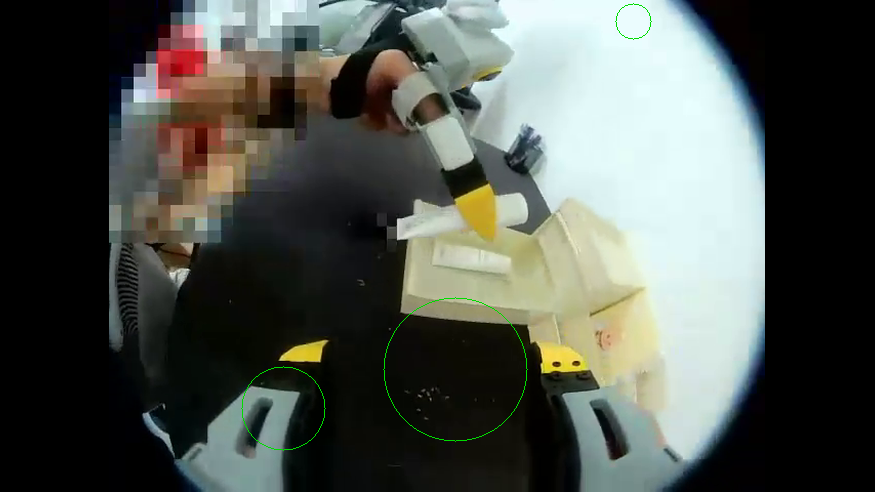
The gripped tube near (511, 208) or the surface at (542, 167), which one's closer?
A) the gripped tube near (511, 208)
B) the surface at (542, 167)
A) the gripped tube near (511, 208)
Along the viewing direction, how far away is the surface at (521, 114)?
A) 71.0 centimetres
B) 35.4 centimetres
A) 71.0 centimetres
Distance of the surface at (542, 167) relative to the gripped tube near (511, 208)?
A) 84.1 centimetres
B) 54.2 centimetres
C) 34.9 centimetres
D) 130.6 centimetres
B) 54.2 centimetres
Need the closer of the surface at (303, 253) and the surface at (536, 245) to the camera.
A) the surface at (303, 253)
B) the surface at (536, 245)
A) the surface at (303, 253)
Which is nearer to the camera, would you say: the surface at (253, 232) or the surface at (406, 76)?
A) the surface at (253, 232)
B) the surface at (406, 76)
B) the surface at (406, 76)
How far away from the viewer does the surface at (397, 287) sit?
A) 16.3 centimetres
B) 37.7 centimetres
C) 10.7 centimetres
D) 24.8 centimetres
D) 24.8 centimetres
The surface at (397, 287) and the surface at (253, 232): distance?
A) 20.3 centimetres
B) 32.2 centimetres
A) 20.3 centimetres
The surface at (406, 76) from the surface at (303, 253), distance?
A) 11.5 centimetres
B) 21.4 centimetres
B) 21.4 centimetres
